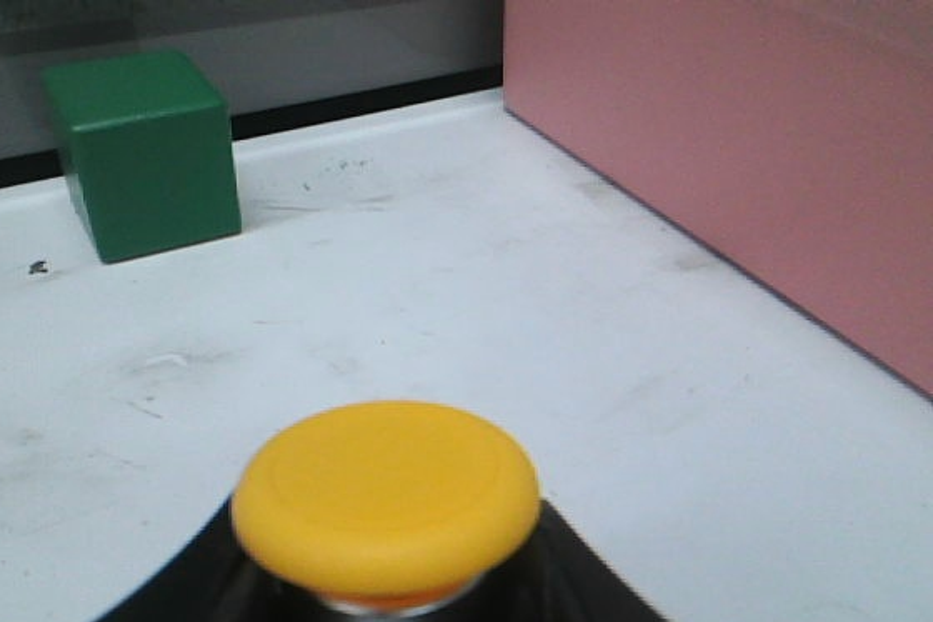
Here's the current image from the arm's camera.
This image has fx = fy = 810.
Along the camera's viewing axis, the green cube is twenty-five centimetres out.
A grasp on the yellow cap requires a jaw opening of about four centimetres.
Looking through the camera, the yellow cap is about ten centimetres away.
